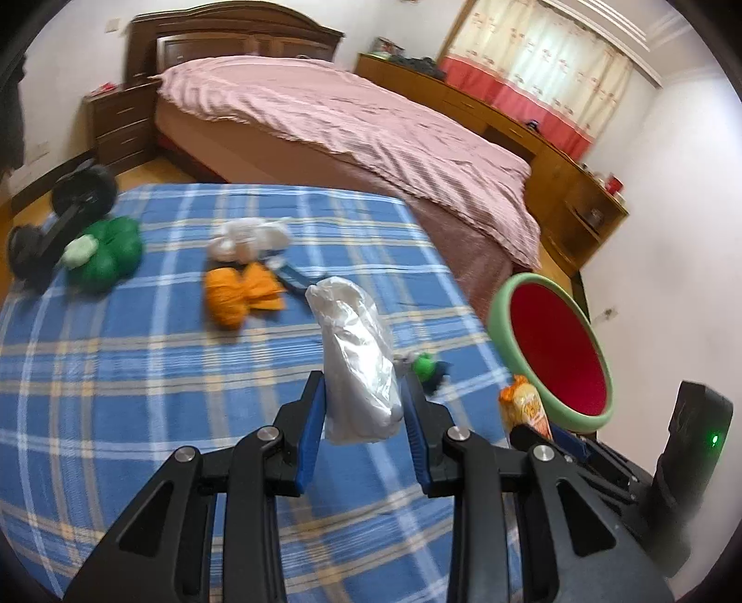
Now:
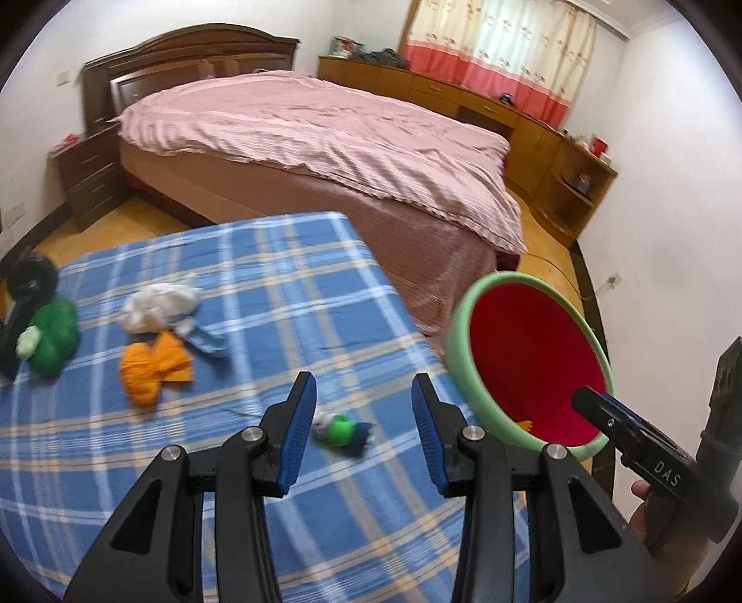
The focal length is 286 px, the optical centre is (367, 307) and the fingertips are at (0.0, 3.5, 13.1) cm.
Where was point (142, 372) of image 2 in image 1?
[232, 294]
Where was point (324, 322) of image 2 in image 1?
[398, 283]
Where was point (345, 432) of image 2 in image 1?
[427, 368]
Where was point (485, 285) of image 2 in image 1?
[520, 280]
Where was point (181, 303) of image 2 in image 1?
[277, 240]
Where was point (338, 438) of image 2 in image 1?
[421, 372]
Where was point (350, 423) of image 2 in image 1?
[431, 361]
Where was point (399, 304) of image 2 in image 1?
[454, 282]
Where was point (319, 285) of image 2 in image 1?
[391, 254]
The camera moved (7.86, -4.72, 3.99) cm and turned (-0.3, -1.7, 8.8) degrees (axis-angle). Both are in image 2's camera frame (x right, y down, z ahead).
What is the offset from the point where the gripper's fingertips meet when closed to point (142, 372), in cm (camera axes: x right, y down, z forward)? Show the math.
Match in image 1: (232, 294)
Lens distortion: too large to triangulate
Depth ~ 17.0 cm
Right of the camera ~ -17.9 cm
Down from the camera ~ 5.2 cm
Offset = (right, down, depth) - fingertips = (-17.9, 5.2, 17.0) - (0.0, 3.5, 13.1) = (-17.9, 1.7, 3.9) cm
Between the fingers? no
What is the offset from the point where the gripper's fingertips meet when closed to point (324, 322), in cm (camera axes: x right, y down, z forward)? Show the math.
Match in image 1: (398, 283)
Lens distortion: small
Without the rotation = (398, 283) rotated by (0.3, 1.7, -8.8) degrees = (402, 276)
Shift in x = 402 - 324 = 78 px
Pixels from centre = 402 - 367 = 35 px
Depth = (focal length * move right - pixels from centre * move ahead) / shift = (286 * 7.86 - 35 * 3.99) / 78 = (2247.96 - 139.65) / 78 = 2108.31 / 78 = 27.0 cm
Right of the camera = (x - centre x) * depth / focal length = (324 - 367) * 27.0 / 286 = -4.1 cm
Down from the camera = (y - centre y) * depth / focal length = (322 - 307) * 27.0 / 286 = 1.4 cm
Offset = (right, down, depth) - fingertips = (-4.1, 1.4, 27.0) - (0.0, 3.5, 13.1) = (-4.1, -2.1, 13.9) cm
Between the fingers? no
